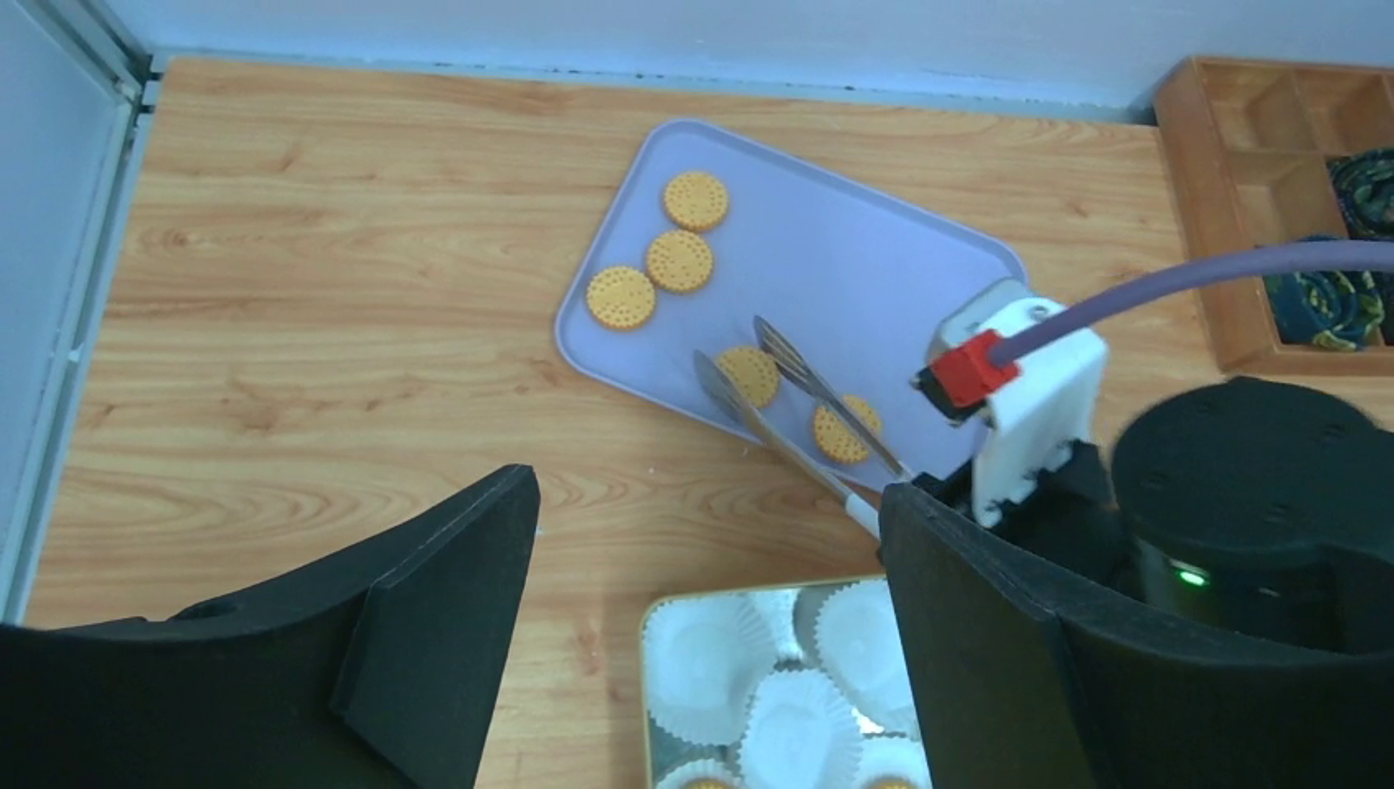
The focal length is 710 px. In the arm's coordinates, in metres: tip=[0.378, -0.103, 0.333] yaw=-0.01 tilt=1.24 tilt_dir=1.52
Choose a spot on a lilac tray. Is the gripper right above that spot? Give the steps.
Lilac tray: pixel (921, 280)
Spot straight below the gripper: (656, 605)
Gap right in the image ≈ 0.188 m
Gap up in the image ≈ 0.242 m
Image right, in the arm's axes = (cos(yaw), sin(yaw)) = (cos(-0.01), sin(-0.01)) = (1.000, -0.010)
Image up, in the arm's axes = (-sin(yaw), cos(yaw)) = (0.010, 1.000)
Move = gap right × image right + gap up × image up = 0.188 × (1.000, -0.010) + 0.242 × (0.010, 1.000) = (0.190, 0.240) m
Goal = tip + move = (0.378, -0.103) + (0.190, 0.240) = (0.568, 0.137) m
Length of the move = √(0.190² + 0.240²) = 0.306 m
Lined up (within 0.02 m)? 0.306 ≥ 0.02, so no
